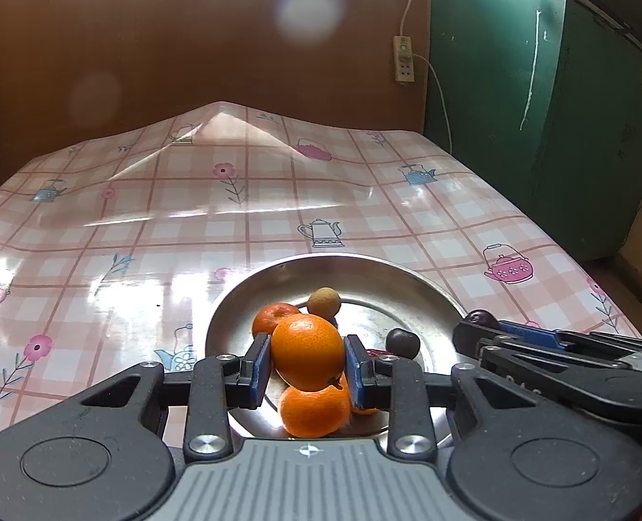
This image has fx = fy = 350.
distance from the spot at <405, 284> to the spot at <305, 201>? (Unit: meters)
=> Roughly 0.168 m
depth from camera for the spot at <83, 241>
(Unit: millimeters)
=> Roughly 302 mm
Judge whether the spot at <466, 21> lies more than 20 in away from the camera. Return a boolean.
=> True
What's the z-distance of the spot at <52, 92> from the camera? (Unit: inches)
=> Roughly 24.8 in
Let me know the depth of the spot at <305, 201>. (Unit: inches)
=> Roughly 15.5 in
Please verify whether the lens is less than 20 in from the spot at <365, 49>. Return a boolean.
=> False
